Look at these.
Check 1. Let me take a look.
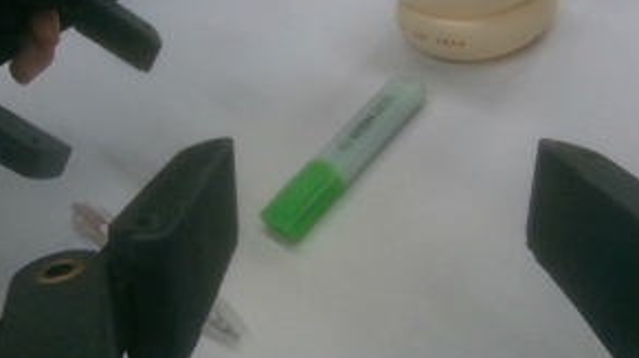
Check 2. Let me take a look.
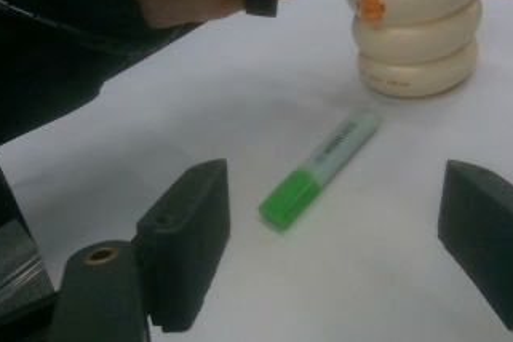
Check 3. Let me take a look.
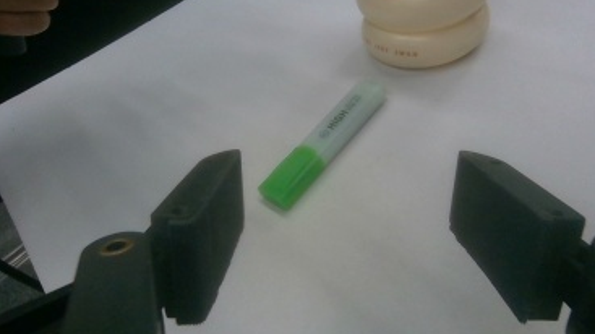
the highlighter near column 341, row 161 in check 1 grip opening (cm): 2.3
